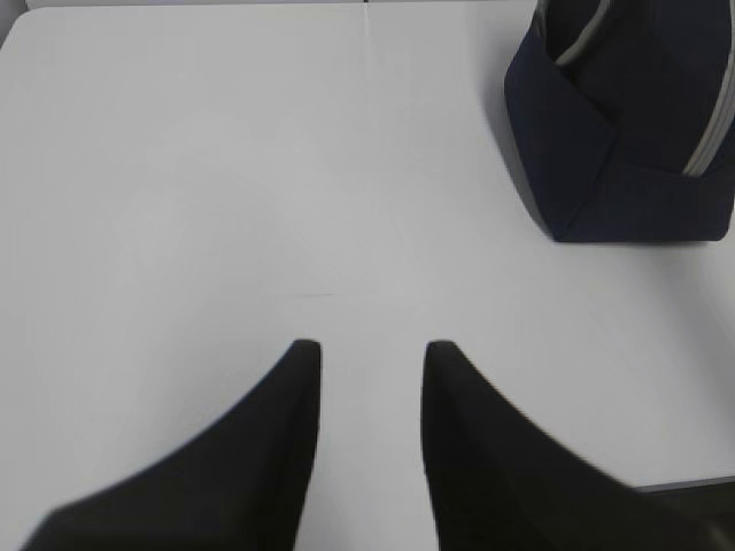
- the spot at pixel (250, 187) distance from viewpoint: 51 cm
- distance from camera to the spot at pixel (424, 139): 56 cm
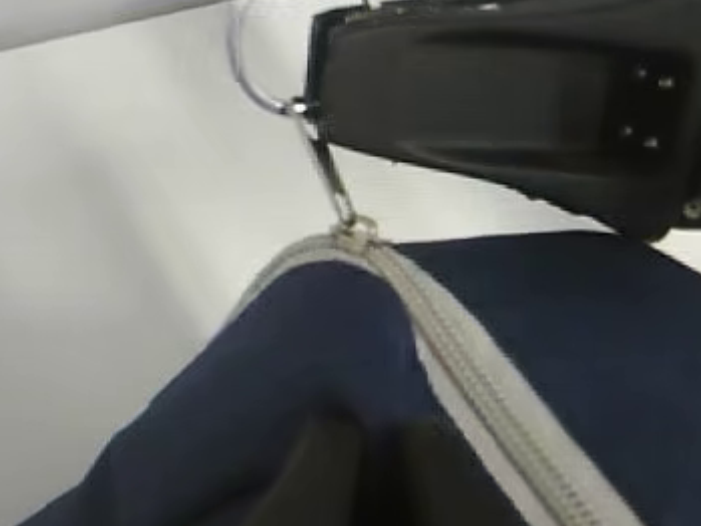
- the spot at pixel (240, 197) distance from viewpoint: 41 cm
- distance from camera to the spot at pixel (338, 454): 11 cm
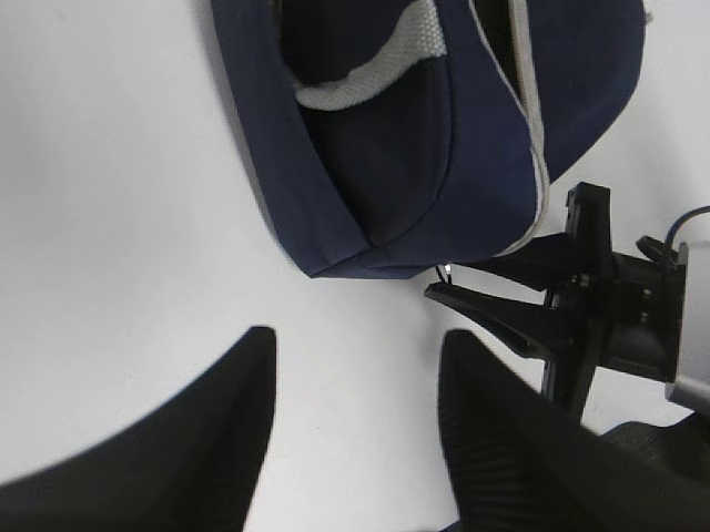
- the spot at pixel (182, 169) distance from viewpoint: 37 cm
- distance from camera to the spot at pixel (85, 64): 35 cm
